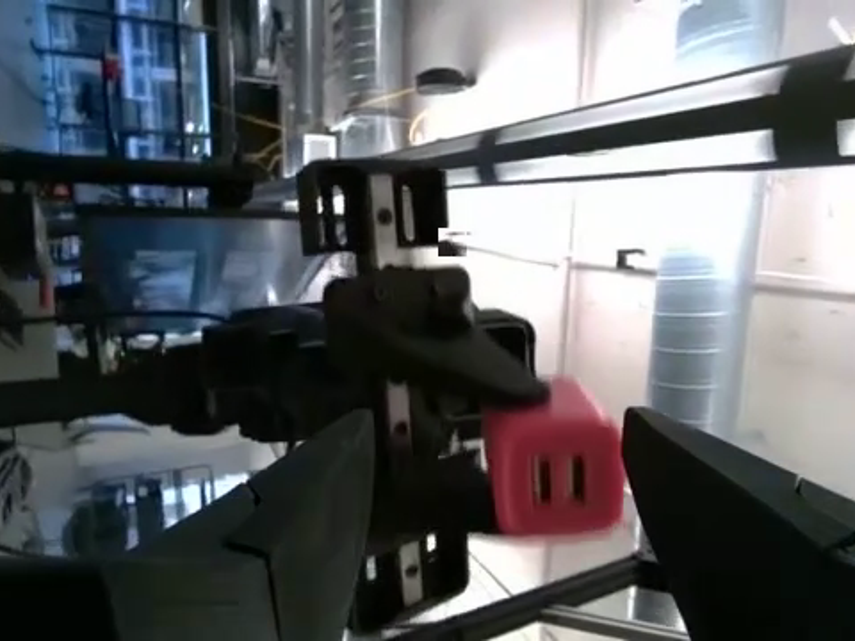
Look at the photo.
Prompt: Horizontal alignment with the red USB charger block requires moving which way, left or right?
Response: right

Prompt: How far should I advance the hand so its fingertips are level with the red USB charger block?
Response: 31 mm

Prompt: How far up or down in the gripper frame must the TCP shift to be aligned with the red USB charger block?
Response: down 28 mm

